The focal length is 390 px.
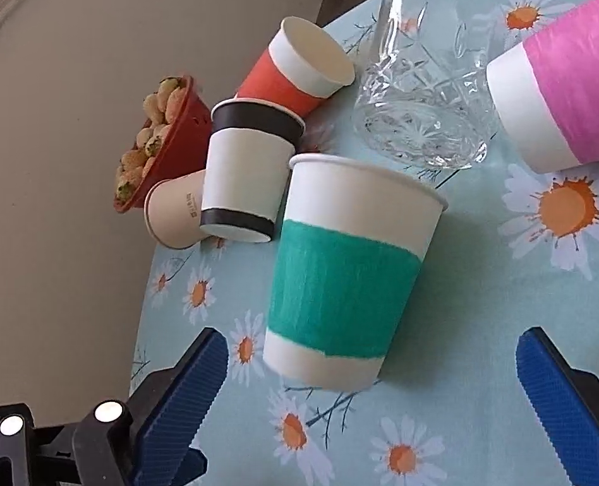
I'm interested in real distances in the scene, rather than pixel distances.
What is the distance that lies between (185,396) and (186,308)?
283mm

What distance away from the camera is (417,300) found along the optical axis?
7.02 inches

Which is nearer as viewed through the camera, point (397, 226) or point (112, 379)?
point (397, 226)

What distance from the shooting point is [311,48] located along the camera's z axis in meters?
0.265

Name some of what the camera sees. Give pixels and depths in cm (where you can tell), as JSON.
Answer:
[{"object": "glass tumbler", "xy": [423, 106]}, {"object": "green-banded cup", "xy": [349, 264], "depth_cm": 14.5}]

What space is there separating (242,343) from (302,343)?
13.4cm

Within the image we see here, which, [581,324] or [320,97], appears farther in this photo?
[320,97]

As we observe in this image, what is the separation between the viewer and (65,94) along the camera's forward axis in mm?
653

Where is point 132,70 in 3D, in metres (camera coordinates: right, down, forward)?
(-0.400, -0.385, 0.773)

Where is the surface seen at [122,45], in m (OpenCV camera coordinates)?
(-0.433, -0.447, 0.756)

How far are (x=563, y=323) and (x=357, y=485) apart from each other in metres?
0.124

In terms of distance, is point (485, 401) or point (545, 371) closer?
point (545, 371)

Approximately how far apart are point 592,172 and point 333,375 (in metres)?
0.140

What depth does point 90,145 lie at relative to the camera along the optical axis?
2.261ft

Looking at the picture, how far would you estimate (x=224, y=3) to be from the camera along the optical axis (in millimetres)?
992

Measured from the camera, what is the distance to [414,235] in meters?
0.147

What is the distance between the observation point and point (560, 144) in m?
0.111

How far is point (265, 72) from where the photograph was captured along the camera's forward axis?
269 millimetres
